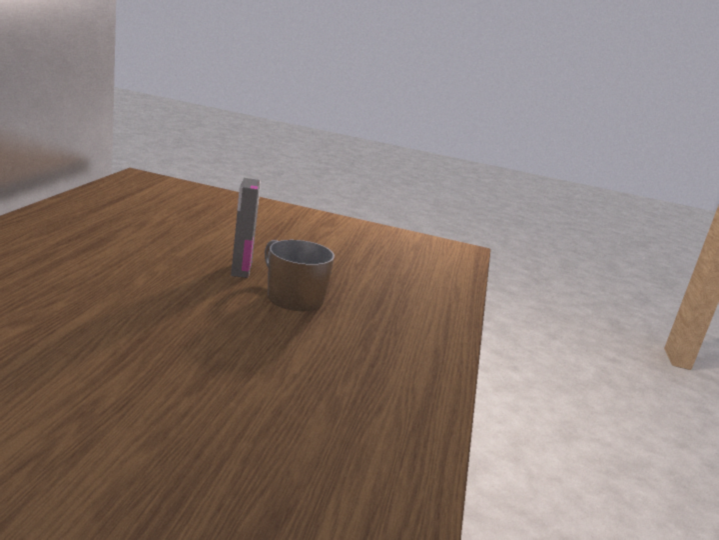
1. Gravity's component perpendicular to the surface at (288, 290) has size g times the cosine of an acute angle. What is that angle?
85 degrees
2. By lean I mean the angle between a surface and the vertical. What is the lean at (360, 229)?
90 degrees
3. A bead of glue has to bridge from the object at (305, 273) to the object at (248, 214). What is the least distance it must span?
1.8 centimeters
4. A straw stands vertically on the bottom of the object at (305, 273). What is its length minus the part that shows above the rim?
6.0 centimeters
